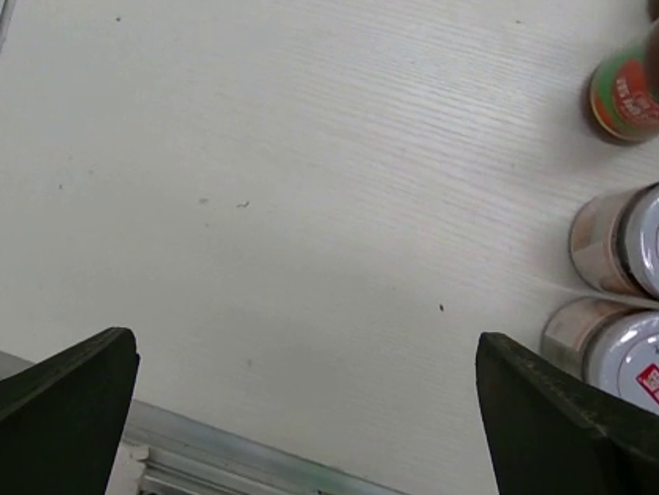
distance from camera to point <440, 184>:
37.2 cm.
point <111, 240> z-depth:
38.5 cm.
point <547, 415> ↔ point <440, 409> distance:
28.3 cm.
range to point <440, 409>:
37.2 cm.
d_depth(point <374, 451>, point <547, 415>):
27.4 cm.
